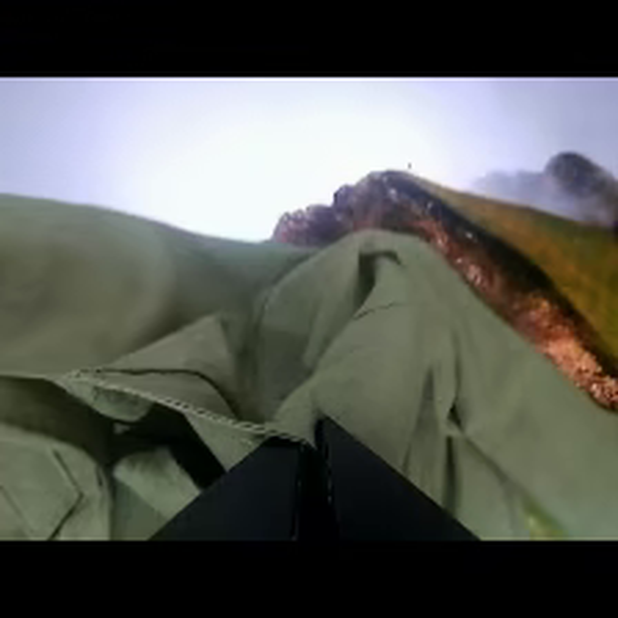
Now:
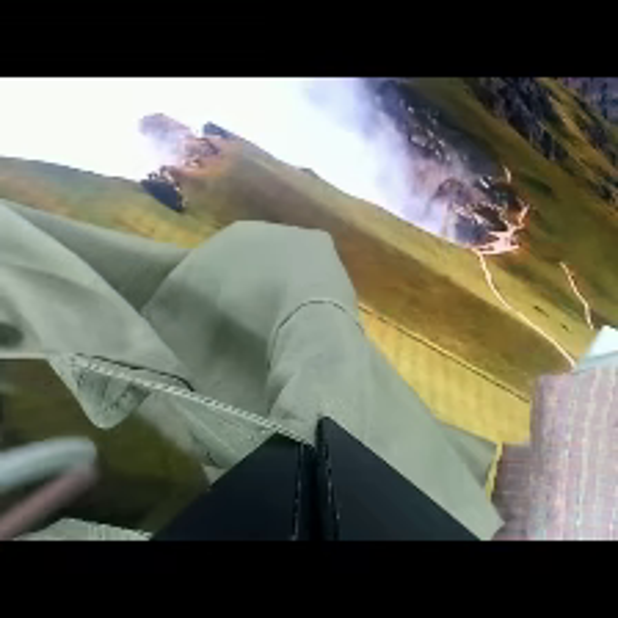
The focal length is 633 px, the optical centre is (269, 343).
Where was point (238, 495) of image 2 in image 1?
on the gripper
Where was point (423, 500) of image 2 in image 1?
on the gripper
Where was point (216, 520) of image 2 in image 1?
on the gripper
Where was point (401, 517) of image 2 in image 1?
on the gripper
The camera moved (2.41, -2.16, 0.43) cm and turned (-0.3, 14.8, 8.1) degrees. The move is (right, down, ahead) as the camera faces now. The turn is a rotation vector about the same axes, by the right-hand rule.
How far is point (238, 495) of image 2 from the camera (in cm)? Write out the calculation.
In image 1: it moves with the camera, so can't triangulate
Depth ≈ 11.9 cm
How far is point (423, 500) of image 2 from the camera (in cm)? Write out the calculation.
In image 1: it moves with the camera, so can't triangulate
Depth ≈ 12.0 cm
